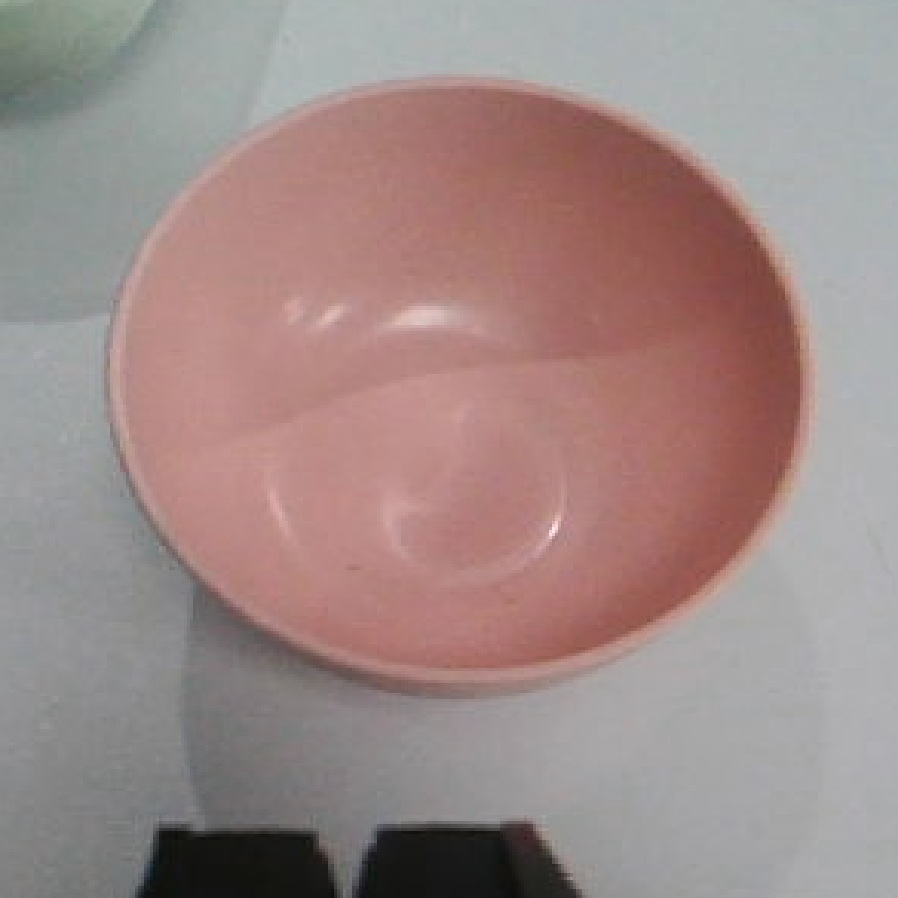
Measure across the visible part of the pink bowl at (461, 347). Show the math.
Physical size ≈ 13.0 cm
Opposite edges: (111, 384), (804, 384)
Size in pixels = 804 - 111 = 693 px
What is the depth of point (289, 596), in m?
0.31
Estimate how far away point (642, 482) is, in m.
0.31
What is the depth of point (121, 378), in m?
0.28
